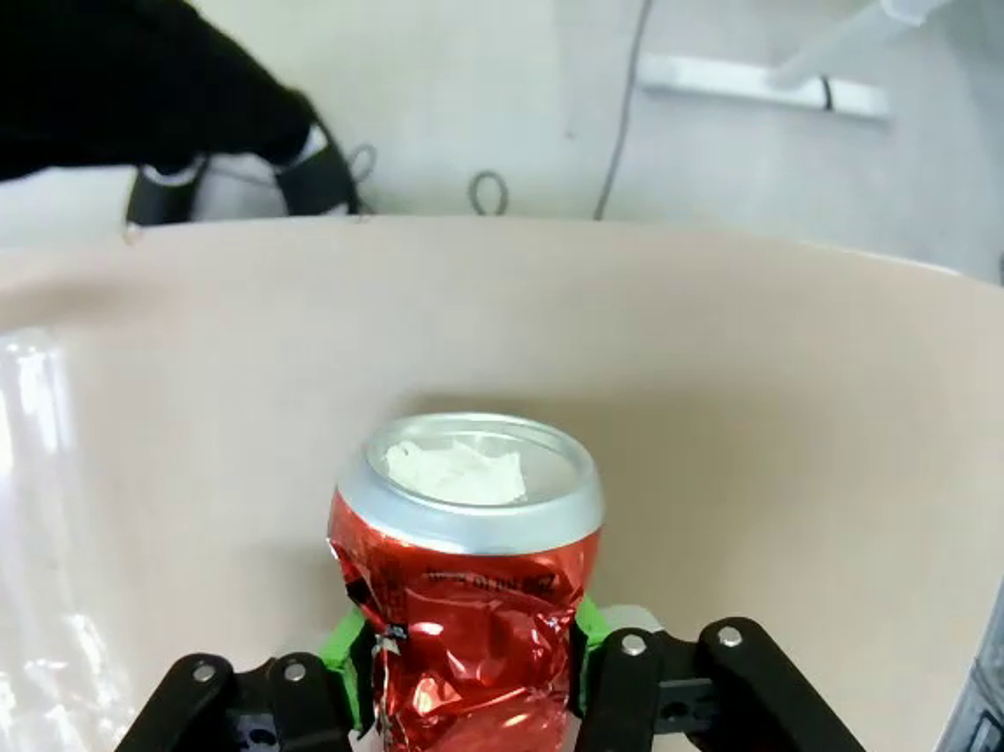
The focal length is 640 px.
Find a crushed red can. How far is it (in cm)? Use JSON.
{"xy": [468, 512], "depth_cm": 11.0}
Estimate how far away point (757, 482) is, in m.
0.140
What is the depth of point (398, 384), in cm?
14.2
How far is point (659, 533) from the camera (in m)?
0.145
